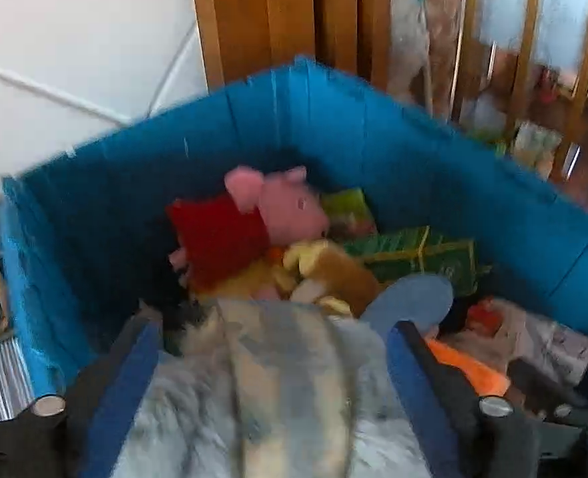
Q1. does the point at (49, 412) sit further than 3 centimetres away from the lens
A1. yes

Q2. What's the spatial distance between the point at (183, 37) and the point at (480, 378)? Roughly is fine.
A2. Straight-line distance, the point at (183, 37) to the point at (480, 378): 73 centimetres.

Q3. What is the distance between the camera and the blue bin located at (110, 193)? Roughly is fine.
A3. The distance between the lens and the blue bin located at (110, 193) is 44 centimetres.

